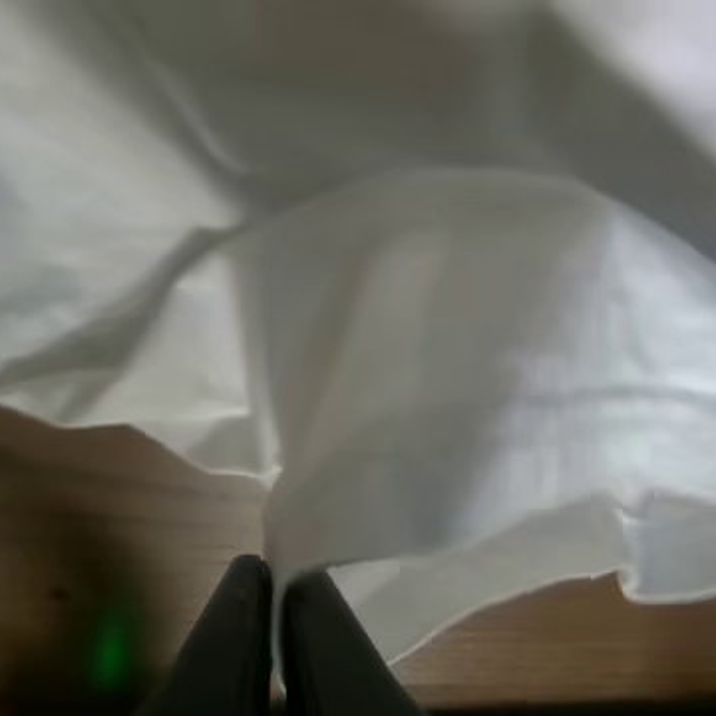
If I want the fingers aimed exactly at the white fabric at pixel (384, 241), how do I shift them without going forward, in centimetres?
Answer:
right: 2.8 centimeters / up: 2.6 centimeters
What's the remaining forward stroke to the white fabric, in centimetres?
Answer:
9.1 centimeters
